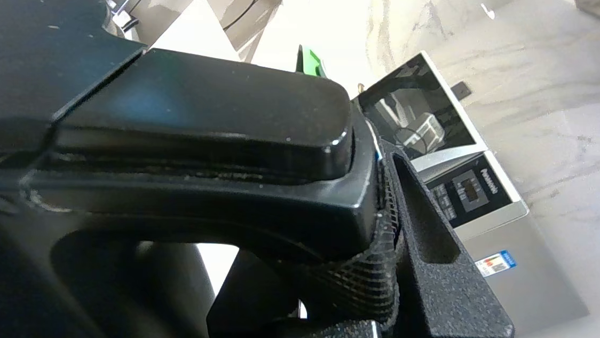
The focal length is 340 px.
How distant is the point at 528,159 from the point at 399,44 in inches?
33.03

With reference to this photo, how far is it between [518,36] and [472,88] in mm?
264

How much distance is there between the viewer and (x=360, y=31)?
4.775 feet

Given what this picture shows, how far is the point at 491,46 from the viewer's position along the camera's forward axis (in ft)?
3.912

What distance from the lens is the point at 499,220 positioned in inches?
16.04

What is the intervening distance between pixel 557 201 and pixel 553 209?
2.0 centimetres

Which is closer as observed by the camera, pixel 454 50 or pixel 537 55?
pixel 537 55

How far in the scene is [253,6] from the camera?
1.248 m

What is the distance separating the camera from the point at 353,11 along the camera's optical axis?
1.417 metres

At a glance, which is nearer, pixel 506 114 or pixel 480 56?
pixel 506 114

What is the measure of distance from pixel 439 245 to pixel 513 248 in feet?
1.455

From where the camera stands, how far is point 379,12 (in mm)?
1424

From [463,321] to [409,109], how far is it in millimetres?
618

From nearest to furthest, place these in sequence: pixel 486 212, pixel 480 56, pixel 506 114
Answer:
pixel 486 212 < pixel 506 114 < pixel 480 56

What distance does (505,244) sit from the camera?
17.11 inches

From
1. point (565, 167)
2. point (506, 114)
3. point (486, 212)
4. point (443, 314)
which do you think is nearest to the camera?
point (443, 314)

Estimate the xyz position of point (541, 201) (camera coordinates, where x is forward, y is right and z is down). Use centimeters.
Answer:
(75.4, 55.2, 7.4)

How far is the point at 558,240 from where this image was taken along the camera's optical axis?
68.3 cm

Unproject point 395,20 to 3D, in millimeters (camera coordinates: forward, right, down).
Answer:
(1440, 410, -636)

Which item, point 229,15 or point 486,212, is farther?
point 229,15

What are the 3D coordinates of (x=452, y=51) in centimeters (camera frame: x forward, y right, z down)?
(131.8, 60.4, -46.4)

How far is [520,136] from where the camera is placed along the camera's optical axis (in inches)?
35.04

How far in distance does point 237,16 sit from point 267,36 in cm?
42.3
